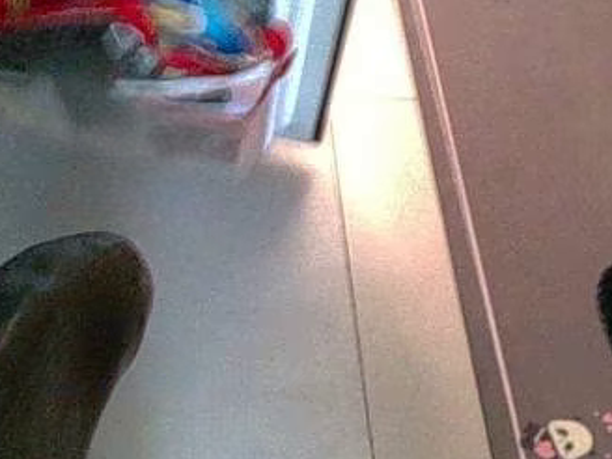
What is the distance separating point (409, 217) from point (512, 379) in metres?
0.21

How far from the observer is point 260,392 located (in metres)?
0.73

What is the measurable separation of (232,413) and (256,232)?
19.0 centimetres

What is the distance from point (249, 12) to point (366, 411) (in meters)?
0.41

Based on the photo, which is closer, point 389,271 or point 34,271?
point 34,271

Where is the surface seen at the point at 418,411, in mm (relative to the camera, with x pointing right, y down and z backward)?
(111, 177, -750)

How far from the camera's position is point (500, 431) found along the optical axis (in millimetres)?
770

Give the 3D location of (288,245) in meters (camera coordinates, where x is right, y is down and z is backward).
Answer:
(-0.019, 0.015, -0.806)

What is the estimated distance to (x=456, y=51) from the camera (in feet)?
3.25

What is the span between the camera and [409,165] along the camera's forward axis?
0.86 metres

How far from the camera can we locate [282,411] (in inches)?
28.75

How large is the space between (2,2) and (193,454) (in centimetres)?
42.1

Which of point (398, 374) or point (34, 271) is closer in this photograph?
point (34, 271)

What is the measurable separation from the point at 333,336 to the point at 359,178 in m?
0.19

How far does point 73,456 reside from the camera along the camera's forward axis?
8.6 cm

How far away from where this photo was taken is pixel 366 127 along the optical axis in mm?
878

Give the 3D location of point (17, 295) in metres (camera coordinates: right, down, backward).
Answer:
(-0.029, 0.006, -0.076)

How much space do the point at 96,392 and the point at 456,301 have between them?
74.4cm

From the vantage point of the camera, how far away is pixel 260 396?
2.402 ft

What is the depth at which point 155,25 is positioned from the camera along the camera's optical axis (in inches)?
18.64
